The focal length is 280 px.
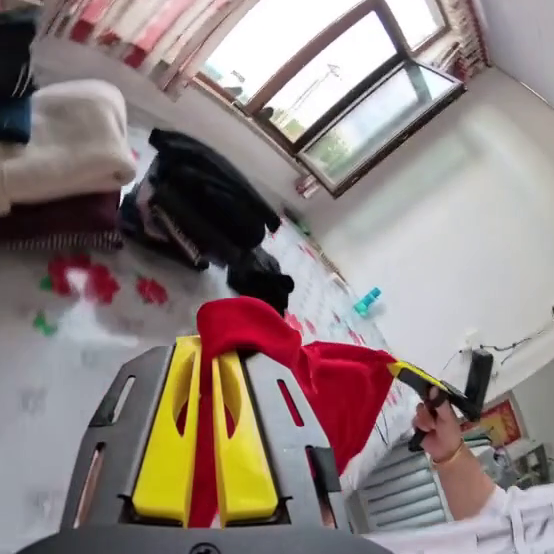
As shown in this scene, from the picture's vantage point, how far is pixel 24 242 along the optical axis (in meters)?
0.361

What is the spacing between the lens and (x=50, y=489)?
188 millimetres

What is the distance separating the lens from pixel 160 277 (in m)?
0.638

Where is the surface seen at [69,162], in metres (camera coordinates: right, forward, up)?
(-0.294, 0.335, 0.191)

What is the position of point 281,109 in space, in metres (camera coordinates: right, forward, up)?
(0.097, 2.161, 1.371)

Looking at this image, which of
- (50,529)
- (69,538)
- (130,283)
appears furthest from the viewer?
(130,283)

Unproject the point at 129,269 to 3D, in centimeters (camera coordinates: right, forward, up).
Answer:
(-32.4, 57.2, 2.7)

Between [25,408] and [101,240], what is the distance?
368 millimetres

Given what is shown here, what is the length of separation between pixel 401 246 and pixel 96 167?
224.1 centimetres

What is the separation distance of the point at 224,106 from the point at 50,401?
187.4cm

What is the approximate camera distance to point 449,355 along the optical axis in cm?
183.2

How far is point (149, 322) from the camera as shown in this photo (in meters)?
0.514

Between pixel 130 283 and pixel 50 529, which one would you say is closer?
pixel 50 529

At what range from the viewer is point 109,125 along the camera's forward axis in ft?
1.262

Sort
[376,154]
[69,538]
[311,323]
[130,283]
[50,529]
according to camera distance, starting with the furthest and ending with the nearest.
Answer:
1. [376,154]
2. [311,323]
3. [130,283]
4. [50,529]
5. [69,538]

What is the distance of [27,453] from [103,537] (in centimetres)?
33.9

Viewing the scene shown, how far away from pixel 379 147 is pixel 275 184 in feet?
2.879

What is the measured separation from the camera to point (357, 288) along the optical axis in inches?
93.31

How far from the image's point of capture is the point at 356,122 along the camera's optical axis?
7.623 feet

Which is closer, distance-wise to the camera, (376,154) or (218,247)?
(218,247)

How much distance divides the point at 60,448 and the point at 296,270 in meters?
1.447

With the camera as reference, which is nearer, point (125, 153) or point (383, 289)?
point (125, 153)

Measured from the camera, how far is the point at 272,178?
2.285 meters
